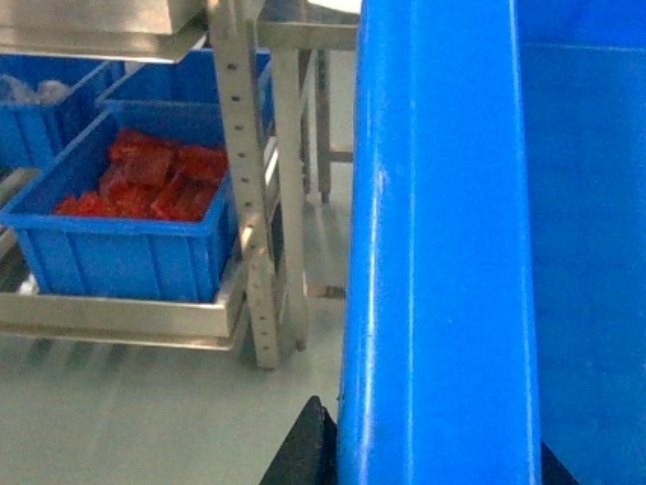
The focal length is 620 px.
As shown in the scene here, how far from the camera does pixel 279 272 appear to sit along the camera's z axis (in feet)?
4.22

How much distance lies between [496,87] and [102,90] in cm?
176.5

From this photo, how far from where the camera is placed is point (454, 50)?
8.4 cm

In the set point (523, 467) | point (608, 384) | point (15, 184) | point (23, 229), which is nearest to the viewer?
point (523, 467)

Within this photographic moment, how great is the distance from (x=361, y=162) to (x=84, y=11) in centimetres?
76.2

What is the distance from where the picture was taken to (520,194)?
0.247ft

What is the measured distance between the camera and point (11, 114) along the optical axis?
1435 mm

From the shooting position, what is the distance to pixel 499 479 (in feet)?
0.21

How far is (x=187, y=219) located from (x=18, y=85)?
0.80m

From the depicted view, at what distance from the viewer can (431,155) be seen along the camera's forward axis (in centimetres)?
7.9

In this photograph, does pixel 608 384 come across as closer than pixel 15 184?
Yes

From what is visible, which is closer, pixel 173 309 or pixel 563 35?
pixel 563 35

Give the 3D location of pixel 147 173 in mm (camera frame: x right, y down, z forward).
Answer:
(-365, -143, 1314)

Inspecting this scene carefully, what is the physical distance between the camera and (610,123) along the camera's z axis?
265 mm

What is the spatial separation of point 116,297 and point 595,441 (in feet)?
3.33

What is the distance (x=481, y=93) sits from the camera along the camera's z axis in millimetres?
81

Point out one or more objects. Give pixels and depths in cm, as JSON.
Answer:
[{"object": "blue box", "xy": [132, 256], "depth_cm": 105.9}]

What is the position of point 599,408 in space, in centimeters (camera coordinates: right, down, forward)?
(10.3, 6.2, 21.8)
